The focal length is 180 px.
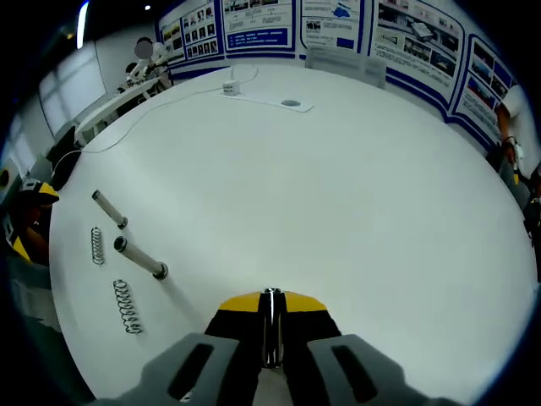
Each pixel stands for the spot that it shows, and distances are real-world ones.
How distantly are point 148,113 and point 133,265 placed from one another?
498 millimetres

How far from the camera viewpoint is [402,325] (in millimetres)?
97

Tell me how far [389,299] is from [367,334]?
0.116 feet

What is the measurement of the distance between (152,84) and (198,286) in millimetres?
2326

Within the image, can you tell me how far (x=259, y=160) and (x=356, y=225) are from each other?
0.14m

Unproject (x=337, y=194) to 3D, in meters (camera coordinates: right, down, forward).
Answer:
(0.068, -0.016, 0.181)

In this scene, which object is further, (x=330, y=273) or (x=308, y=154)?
(x=308, y=154)

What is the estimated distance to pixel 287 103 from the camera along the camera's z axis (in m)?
0.33

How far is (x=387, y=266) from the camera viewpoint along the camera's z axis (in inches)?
5.17

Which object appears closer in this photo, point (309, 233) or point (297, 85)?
point (309, 233)

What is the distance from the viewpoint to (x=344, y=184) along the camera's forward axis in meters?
0.19

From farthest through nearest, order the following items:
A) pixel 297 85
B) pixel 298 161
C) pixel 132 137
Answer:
pixel 297 85 → pixel 132 137 → pixel 298 161

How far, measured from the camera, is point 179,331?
10.1cm

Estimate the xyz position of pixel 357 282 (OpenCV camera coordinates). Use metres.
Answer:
(0.069, 0.060, 0.125)

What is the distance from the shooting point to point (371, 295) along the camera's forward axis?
11.8 centimetres

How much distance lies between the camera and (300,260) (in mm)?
139

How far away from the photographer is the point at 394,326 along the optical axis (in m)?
0.10

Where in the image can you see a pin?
[270, 328]
